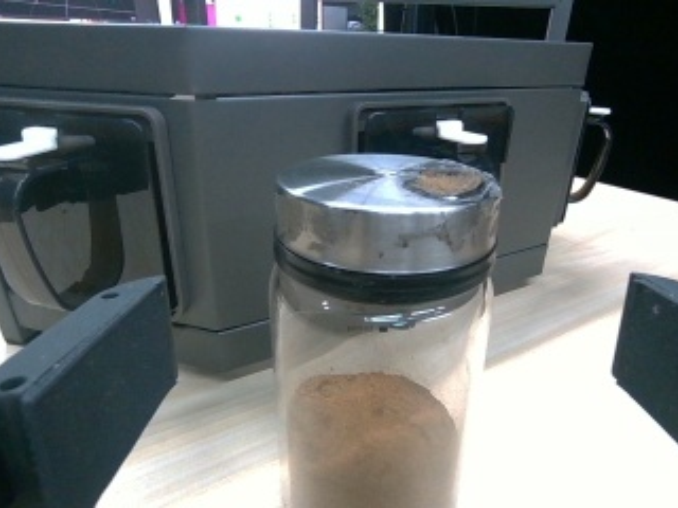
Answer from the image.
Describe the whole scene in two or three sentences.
A clear glass jar with a shiny metal lid, partly filled with brown powder, stands on a light wood-look surface between two dark gripper fingers. Behind it is a large dark grey unit with glossy black panels, handles and small white parts. The background at the upper right is very dark.

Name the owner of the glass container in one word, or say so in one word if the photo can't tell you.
Unknown

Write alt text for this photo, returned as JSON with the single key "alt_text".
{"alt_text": "A clear glass jar of brown powder with a silver metal lid stands on a pale wooden surface in front of a dark grey appliance, between two dark gripper fingers."}

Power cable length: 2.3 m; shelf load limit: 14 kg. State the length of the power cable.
2.3 m

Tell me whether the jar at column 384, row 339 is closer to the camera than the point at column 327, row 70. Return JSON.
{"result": true}

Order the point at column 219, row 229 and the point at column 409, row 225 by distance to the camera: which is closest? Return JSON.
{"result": "point at column 409, row 225"}

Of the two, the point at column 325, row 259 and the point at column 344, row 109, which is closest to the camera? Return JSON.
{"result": "point at column 325, row 259"}

